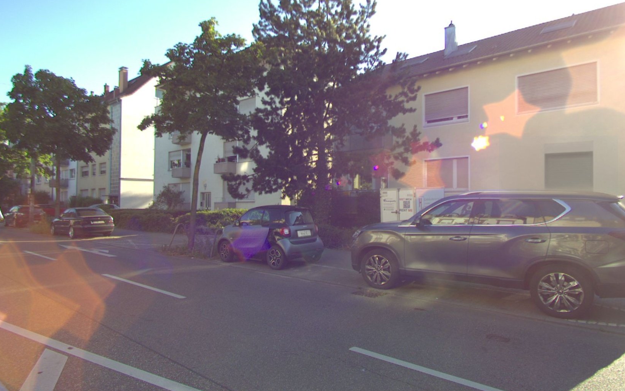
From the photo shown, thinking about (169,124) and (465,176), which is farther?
(465,176)

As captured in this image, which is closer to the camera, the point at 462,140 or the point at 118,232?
the point at 462,140

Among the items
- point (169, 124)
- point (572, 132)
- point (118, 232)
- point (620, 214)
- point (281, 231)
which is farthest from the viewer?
point (118, 232)

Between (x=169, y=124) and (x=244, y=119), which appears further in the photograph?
(x=169, y=124)

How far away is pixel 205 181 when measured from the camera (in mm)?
29881

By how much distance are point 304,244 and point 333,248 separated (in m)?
3.58

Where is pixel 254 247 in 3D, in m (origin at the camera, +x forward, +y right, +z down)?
(9.61, -1.48, 1.28)

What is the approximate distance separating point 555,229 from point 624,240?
761mm

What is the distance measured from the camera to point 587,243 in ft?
17.8

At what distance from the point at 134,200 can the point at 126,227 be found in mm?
18654

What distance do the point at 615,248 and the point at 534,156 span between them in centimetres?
1216

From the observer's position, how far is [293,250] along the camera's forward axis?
921 centimetres

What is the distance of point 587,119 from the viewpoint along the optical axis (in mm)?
14968

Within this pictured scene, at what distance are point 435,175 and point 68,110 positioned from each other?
18.7m

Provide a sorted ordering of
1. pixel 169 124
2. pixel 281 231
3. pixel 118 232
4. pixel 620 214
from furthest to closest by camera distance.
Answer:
pixel 118 232 → pixel 169 124 → pixel 281 231 → pixel 620 214

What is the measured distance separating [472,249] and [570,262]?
1311 millimetres

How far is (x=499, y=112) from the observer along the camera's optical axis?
55.2 feet

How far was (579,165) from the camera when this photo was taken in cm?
1515

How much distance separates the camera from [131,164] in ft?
128

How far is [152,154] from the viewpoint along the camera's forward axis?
134 feet

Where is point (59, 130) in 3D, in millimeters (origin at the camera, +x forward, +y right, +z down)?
(18505, -12717, -3156)

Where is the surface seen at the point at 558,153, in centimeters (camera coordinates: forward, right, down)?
(1559, 969, -163)

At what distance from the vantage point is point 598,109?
48.5 feet
